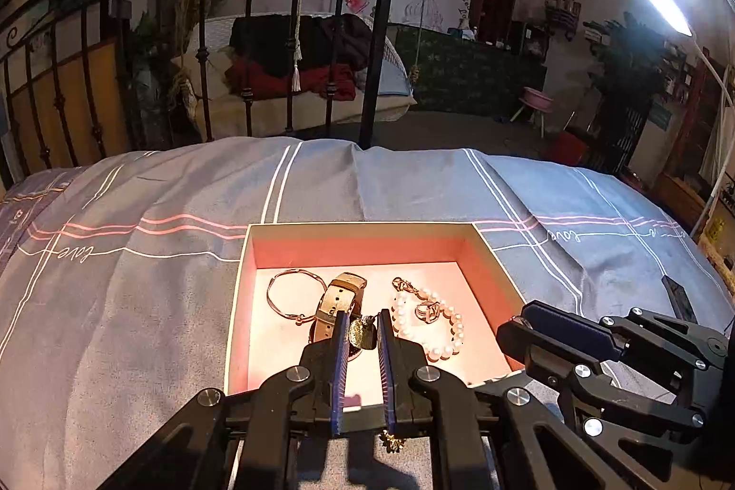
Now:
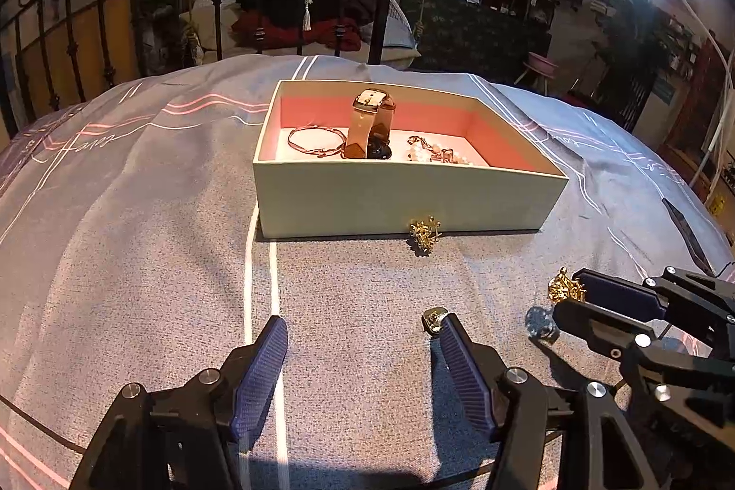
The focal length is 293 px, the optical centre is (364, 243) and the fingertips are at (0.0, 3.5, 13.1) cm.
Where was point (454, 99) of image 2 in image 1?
[443, 228]
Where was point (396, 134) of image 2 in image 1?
[380, 272]
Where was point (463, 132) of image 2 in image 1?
[454, 257]
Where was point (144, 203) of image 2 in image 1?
[129, 371]
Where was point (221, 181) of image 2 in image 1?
[198, 360]
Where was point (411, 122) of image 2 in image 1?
[397, 255]
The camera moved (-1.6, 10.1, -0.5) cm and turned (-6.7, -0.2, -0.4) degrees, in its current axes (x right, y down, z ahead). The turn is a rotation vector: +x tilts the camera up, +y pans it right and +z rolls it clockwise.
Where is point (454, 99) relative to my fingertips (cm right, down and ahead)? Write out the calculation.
Match in image 1: (443, 228)
Lens distortion: too large to triangulate
Estimated depth ≈ 25.7 cm
Right of the camera ≈ 9.0 cm
Down from the camera ≈ -14.4 cm
Offset = (right, down, depth) − fingertips = (9.0, -14.4, 25.7) − (0.0, 3.5, 13.1) = (9.0, -17.9, 12.6) cm
Would the fingertips close on that exact spot? no
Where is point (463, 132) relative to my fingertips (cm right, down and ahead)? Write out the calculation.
Match in image 1: (454, 257)
Lens distortion: too large to triangulate
Estimated depth ≈ 28.6 cm
Right of the camera ≈ 10.6 cm
Down from the camera ≈ -11.9 cm
Offset = (right, down, depth) − fingertips = (10.6, -11.9, 28.6) − (0.0, 3.5, 13.1) = (10.6, -15.4, 15.5) cm
Would the fingertips close on that exact spot? no
